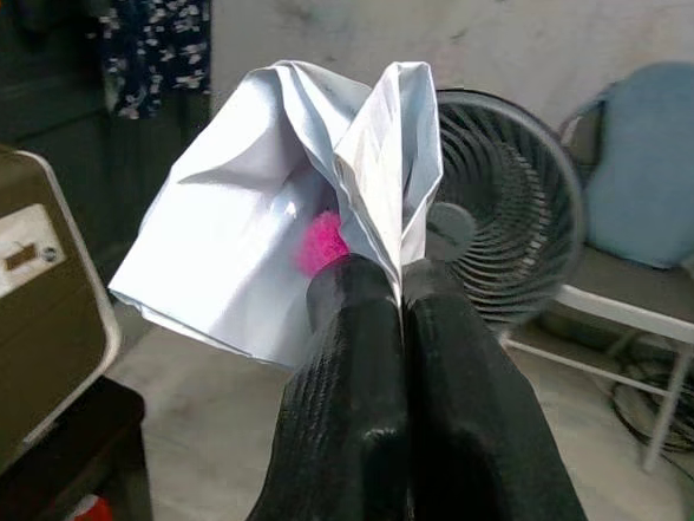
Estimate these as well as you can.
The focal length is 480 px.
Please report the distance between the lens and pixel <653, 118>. Close to 1006 millimeters.
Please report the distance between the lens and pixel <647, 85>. Close to 1012 millimeters.
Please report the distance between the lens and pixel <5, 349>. Close to 360 millimeters.
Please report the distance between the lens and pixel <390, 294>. Close to 80 millimeters.
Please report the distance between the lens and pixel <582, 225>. Close to 450 millimeters.
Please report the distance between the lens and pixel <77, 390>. Close to 435 millimeters.
